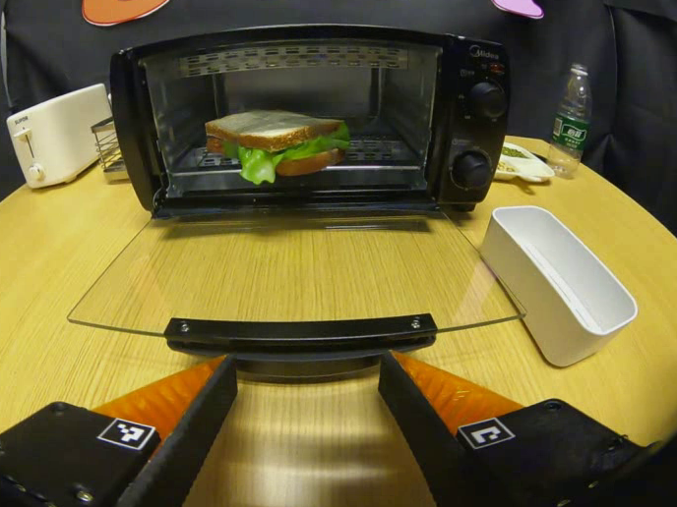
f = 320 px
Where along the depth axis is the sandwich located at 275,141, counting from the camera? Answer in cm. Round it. About 23 cm from the camera.
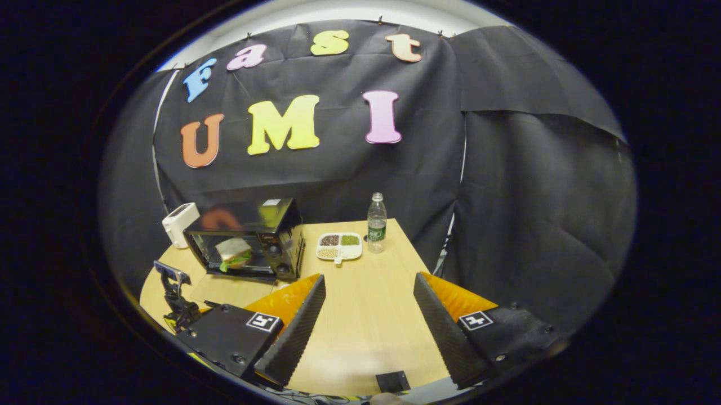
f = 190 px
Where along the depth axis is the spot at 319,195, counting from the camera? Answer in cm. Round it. About 84 cm from the camera.
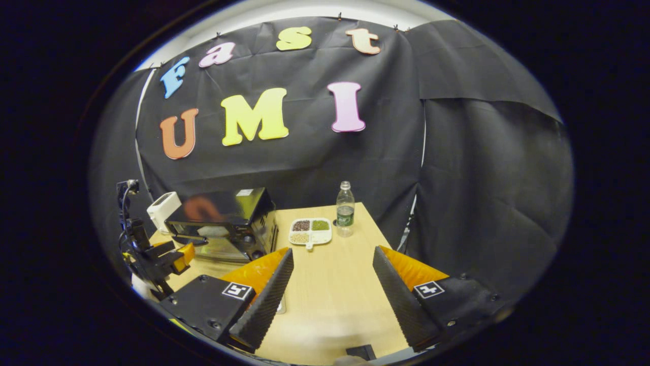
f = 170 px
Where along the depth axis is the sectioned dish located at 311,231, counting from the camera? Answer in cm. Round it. About 58 cm from the camera.
